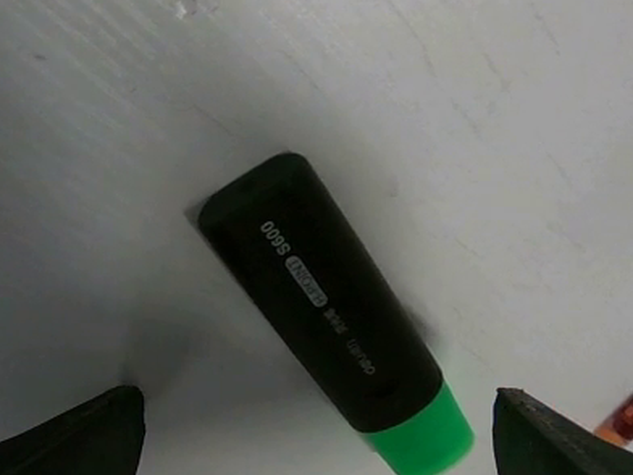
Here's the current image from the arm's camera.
Operator: Say whether the green cap seen at (433, 440) is left of the gripper. Write 1 for yes and 0 for no.
Robot: 0
Operator: Range to the green cap seen at (433, 440)?
Robot: Approximately 0.169 m
